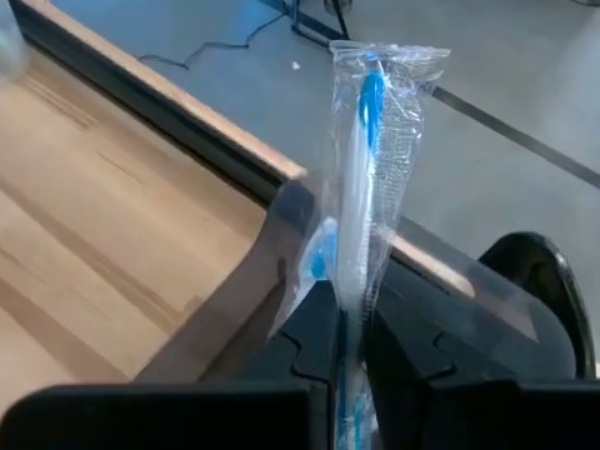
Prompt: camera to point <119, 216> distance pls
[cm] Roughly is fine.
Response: 26

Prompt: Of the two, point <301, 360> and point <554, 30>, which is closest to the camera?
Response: point <301, 360>

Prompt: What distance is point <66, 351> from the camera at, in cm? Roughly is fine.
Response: 21

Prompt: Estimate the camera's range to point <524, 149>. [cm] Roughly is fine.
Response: 154

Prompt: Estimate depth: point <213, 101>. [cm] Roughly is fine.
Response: 151

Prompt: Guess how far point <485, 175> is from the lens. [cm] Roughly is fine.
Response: 145

